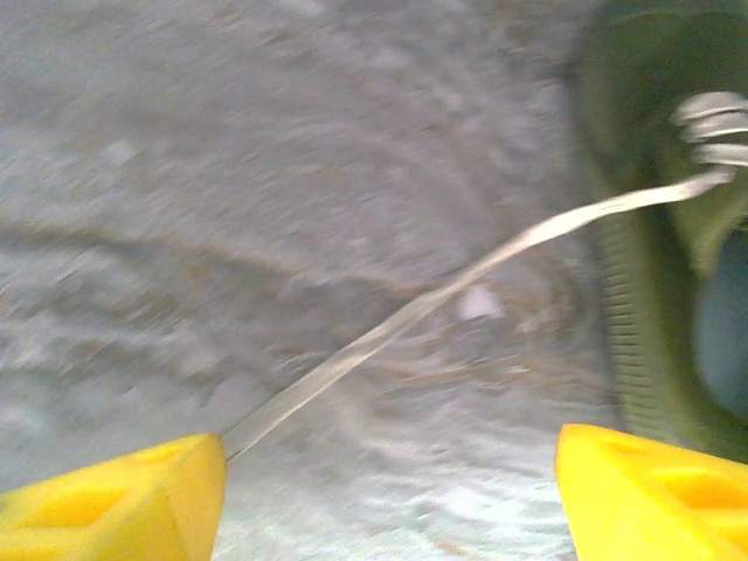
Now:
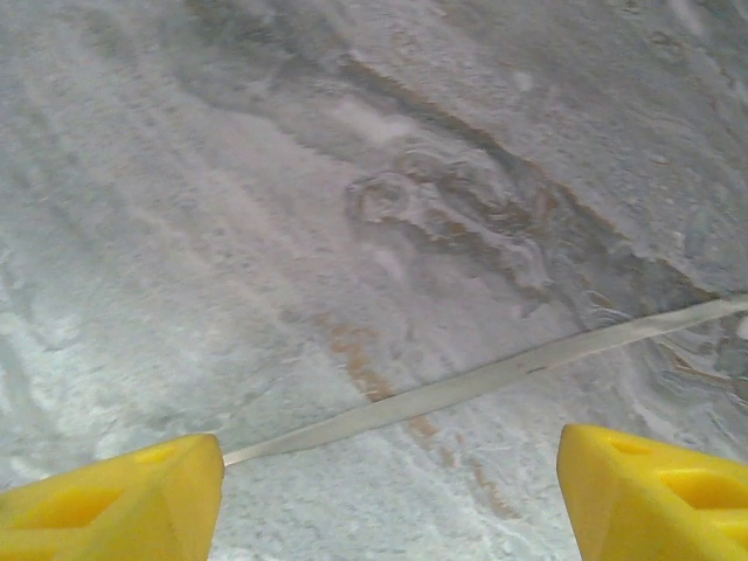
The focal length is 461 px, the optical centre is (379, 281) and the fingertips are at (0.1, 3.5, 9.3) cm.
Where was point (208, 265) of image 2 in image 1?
out of view
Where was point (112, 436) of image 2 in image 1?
out of view
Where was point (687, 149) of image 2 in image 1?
[343, 143]
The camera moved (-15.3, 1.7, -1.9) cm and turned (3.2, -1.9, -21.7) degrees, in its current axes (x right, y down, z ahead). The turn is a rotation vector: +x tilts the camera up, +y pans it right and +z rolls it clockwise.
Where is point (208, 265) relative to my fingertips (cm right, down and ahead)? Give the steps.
Match in image 1: out of view, so can't triangulate
Depth ≈ 18.6 cm
Right of the camera = (x - centre x) × depth / focal length = (208 - 379) × 18.6 / 461 = -6.9 cm
Down from the camera = (y - centre y) × depth / focal length = (265 - 281) × 18.6 / 461 = -0.6 cm
Offset = (right, down, depth) - fingertips = (-6.9, -0.6, 18.6) - (0.1, 3.5, 9.3) = (-7.0, -4.1, 9.3) cm
Between the fingers? no
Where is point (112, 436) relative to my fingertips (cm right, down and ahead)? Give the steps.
Match in image 1: out of view, so can't triangulate
Depth ≈ 17.2 cm
Right of the camera ≈ -10.1 cm
Down from the camera ≈ 5.9 cm
Offset = (right, down, depth) - fingertips = (-10.1, 5.9, 17.2) - (0.1, 3.5, 9.3) = (-10.2, 2.4, 7.9) cm
Between the fingers? no
